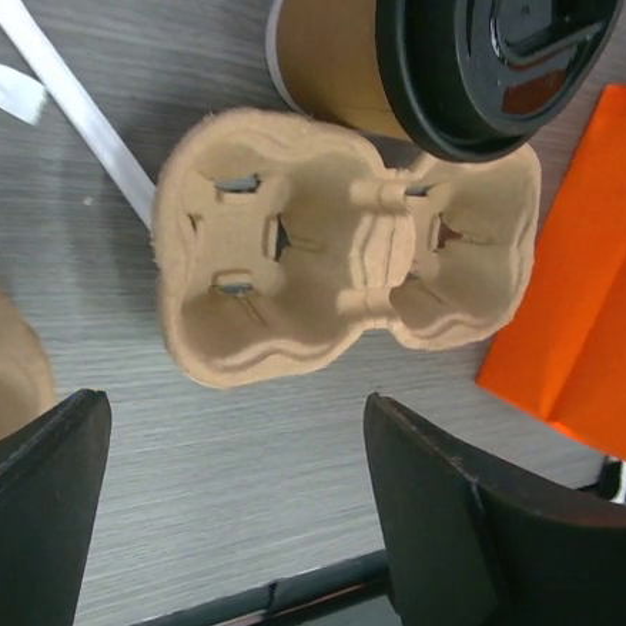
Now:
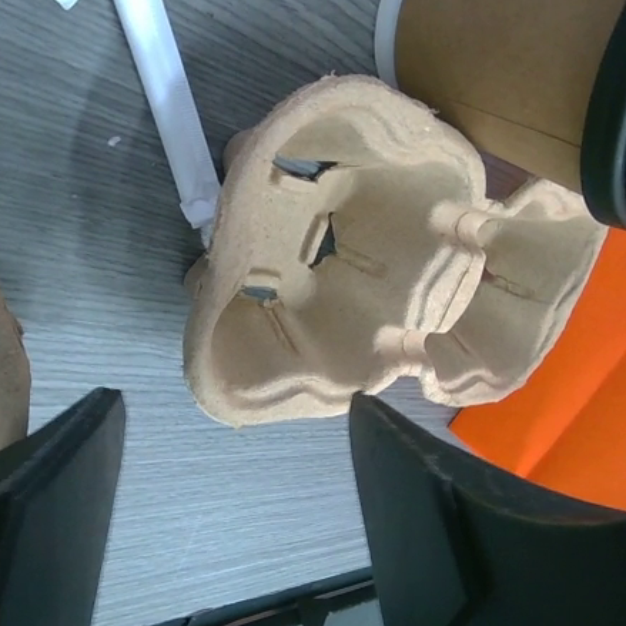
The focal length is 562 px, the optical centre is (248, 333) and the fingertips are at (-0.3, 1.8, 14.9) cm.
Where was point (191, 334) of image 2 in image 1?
[161, 319]
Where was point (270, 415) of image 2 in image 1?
[250, 376]
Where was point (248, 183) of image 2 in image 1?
[168, 203]
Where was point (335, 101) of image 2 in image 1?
[218, 132]
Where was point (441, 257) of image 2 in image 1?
[365, 224]
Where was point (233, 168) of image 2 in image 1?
[157, 196]
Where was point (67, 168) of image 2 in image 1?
[61, 227]
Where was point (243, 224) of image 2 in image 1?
[174, 232]
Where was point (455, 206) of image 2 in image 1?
[366, 181]
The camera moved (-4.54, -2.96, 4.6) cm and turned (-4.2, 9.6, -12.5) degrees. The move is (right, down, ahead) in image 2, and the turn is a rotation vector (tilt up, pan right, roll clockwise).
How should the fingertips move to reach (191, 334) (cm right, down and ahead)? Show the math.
Match in image 1: (161, 319)
Lens distortion: small
Corrected for the turn = (161, 319) rotated by (4.2, -9.6, 12.5) degrees = (71, 246)
Shift in x = 71 - 191 = -120 px
Pixels from centre = 71 - 248 = -177 px
Depth = (focal length * move right - pixels from centre * move ahead) / shift = (562 * (-4.54) - (-177) * 4.6) / (-120) = (-2551.48 - (-814.2)) / (-120) = -1737.28 / (-120) = 14.5 cm
Right of the camera = (x - centre x) * depth / focal length = (191 - 248) * 14.5 / 562 = -1.5 cm
Down from the camera = (y - centre y) * depth / focal length = (334 - 333) * 14.5 / 562 = 0.0 cm
Offset = (right, down, depth) - fingertips = (-1.5, 0.0, 14.5) - (-0.3, 1.8, 14.9) = (-1.2, -1.8, -0.4) cm
If I closed now, would that point be between the fingertips? maybe
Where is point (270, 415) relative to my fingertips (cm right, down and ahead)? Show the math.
Match in image 1: (250, 376)
Lens distortion: small
Corrected for the turn = (250, 376) rotated by (4.2, -9.6, 12.5) degrees = (151, 324)
Shift in x = 151 - 270 = -119 px
Pixels from centre = 151 - 248 = -97 px
Depth = (focal length * move right - pixels from centre * move ahead) / shift = (562 * (-4.54) - (-97) * 4.6) / (-119) = (-2551.48 - (-446.2)) / (-119) = -2105.28 / (-119) = 17.7 cm
Right of the camera = (x - centre x) * depth / focal length = (270 - 248) * 17.7 / 562 = 0.7 cm
Down from the camera = (y - centre y) * depth / focal length = (415 - 333) * 17.7 / 562 = 2.6 cm
Offset = (right, down, depth) - fingertips = (0.7, 2.6, 17.7) - (-0.3, 1.8, 14.9) = (1.0, 0.8, 2.8) cm
If I closed now, would that point be between the fingertips? no
